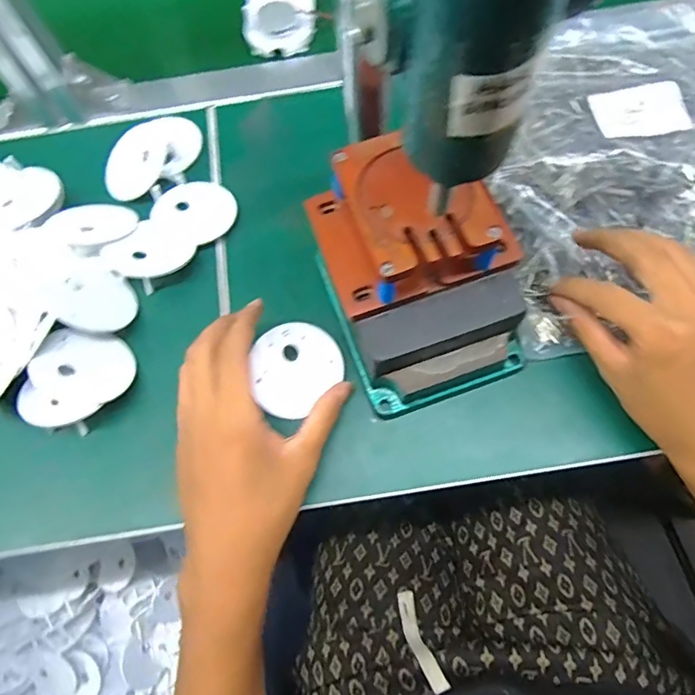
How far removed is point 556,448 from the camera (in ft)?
1.133

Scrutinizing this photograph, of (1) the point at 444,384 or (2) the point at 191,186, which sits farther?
(2) the point at 191,186

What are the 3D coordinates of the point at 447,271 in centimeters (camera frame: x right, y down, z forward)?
(5.9, -4.5, 30.6)

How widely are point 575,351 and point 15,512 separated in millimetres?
381

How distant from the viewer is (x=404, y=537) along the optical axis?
20.30 inches

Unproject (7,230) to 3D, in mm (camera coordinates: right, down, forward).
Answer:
(-256, -88, 392)

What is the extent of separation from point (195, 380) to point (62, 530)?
13.8 centimetres

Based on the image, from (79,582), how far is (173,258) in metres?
0.457

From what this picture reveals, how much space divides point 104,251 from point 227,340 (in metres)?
0.144

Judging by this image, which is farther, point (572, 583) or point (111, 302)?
point (572, 583)

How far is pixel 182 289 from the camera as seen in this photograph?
0.393 metres

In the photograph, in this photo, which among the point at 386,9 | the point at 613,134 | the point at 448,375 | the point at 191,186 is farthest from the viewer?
the point at 191,186

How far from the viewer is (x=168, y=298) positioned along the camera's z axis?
0.390 metres

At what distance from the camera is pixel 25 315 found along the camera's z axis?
14.56 inches

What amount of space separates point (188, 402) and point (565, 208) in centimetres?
28.5

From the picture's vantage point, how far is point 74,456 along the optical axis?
1.150 ft

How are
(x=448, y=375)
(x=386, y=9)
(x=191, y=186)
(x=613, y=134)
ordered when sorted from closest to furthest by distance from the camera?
(x=386, y=9)
(x=448, y=375)
(x=613, y=134)
(x=191, y=186)

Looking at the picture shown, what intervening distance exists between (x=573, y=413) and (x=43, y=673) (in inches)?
25.99

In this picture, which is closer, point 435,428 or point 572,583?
point 435,428

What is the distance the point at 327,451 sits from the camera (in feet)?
1.114

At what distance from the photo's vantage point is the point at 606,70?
0.386 metres

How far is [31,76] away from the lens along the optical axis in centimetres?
40.4

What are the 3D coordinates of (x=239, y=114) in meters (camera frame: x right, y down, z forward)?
(-0.092, -0.198, 0.444)
